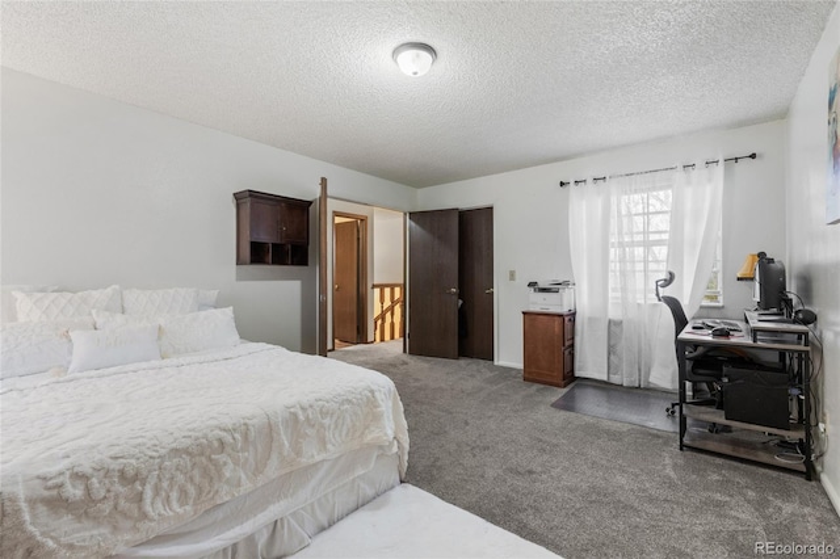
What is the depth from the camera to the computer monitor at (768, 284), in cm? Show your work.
Edge pixels: (763, 252), (763, 310)
Real size parallel to the image plane ≈ 38.1 cm
Size in pixels = 310 - 252 = 58 px
Focal length ≈ 380 px
Distance = focal length × real size / size in pixels = 380 × 38.1 / 58 = 249.6 cm
